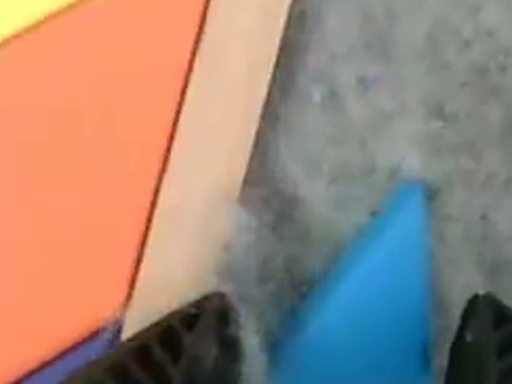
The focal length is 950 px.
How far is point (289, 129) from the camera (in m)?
0.13
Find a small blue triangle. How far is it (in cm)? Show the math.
Location: (359, 342)
Edge pixels: (273, 367), (433, 359)
Span in pixels = √((433 − 273)² + (367 − 359)²) = 160 px
Physical span ≈ 2.1 cm
Distance = focal length × physical span / span in pixels = 950 × 2.1 / 160 = 12.5 cm
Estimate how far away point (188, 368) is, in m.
0.12
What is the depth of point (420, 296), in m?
0.13
